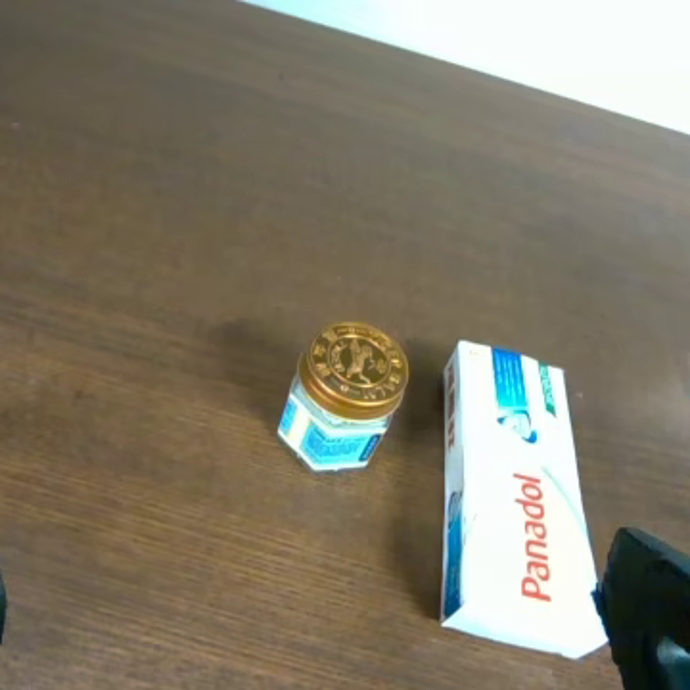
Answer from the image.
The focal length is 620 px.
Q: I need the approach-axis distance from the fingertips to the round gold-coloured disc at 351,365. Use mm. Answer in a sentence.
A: The axial distance from the jaws to the round gold-coloured disc at 351,365 is 127 millimetres.
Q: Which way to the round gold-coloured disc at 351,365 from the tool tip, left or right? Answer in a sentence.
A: Horizontally, the round gold-coloured disc at 351,365 is offset from the gripper to the right.
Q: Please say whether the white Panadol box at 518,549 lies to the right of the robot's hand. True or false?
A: True.
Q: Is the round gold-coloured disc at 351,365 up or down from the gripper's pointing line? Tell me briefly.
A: Shift down.
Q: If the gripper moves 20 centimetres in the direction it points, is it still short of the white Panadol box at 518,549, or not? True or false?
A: False.
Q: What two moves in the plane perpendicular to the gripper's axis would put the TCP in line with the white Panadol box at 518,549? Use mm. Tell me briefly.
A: You'd move 74 millimetres to the right and 87 millimetres down.
